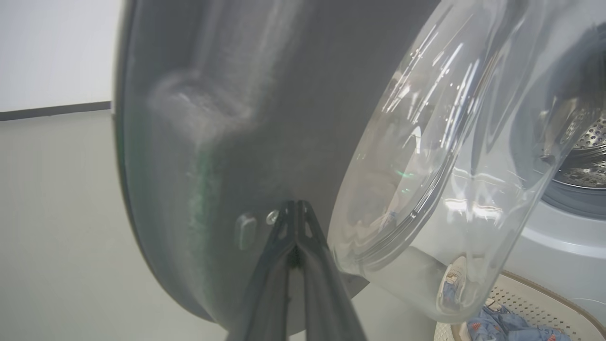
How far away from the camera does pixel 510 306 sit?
512 millimetres

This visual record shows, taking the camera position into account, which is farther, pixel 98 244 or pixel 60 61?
pixel 60 61

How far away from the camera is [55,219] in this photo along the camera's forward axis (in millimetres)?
685

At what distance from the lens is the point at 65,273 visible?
1.867ft

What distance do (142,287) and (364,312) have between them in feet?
1.794

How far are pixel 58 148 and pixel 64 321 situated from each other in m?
0.837

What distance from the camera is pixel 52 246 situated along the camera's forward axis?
622mm

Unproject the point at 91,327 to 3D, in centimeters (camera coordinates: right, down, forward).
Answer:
(-47.1, 32.4, 49.1)

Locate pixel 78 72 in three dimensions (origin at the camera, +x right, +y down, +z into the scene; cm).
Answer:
(-98.3, -48.5, 96.6)

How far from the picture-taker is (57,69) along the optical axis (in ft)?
3.054

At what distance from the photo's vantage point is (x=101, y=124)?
3.683 feet

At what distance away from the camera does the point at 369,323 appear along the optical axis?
20.71 inches

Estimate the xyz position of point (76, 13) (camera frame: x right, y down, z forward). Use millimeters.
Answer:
(-883, -666, 838)

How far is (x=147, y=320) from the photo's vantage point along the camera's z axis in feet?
1.681

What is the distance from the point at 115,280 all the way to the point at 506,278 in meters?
0.924

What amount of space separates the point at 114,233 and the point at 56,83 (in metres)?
0.848

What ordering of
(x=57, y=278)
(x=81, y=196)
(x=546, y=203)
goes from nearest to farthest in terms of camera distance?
(x=546, y=203), (x=57, y=278), (x=81, y=196)

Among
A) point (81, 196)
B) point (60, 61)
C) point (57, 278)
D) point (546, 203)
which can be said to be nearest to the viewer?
point (546, 203)

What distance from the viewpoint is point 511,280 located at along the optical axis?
48.8cm

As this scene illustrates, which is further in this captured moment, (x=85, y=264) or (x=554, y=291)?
(x=85, y=264)

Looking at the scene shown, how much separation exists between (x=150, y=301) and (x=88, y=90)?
1.060 meters

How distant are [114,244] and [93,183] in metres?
0.328

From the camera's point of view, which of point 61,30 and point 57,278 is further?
point 61,30
